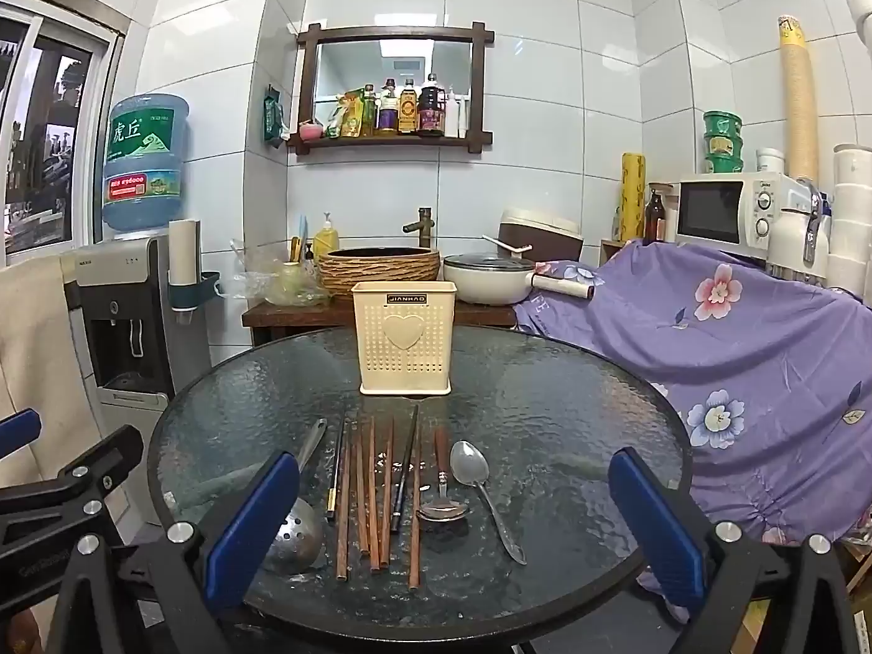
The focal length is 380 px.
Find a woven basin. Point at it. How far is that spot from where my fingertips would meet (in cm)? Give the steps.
Where the fingertips would meet: at (454, 445), depth ≈ 12.9 cm
Woven basin: at (378, 270), depth ≈ 104.3 cm
Forward = object depth - fingertip depth = 104.3 - 12.9 = 91.4 cm
Right of the fingertips ≈ -20.5 cm
Down from the fingertips ≈ -22.8 cm
Straight-line distance = sqrt(forward^2 + right^2 + down^2) = sqrt(91.4^2 + (-20.5)^2 + (-22.8)^2) = 96.4 cm
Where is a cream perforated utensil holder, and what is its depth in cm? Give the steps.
Location: (404, 339)
Edge pixels: (357, 337), (451, 337)
Size in the image = 451 - 357 = 94 px
Physical size ≈ 13.3 cm
Depth = focal length * physical size / size in the image = 380 * 13.3 / 94 = 53.8 cm
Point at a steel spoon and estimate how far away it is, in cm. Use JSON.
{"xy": [484, 485], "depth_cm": 37.0}
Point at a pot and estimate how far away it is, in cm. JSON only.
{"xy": [490, 286], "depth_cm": 107.3}
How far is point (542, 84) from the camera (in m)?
1.301
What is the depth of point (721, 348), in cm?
72.2
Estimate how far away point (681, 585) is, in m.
0.062
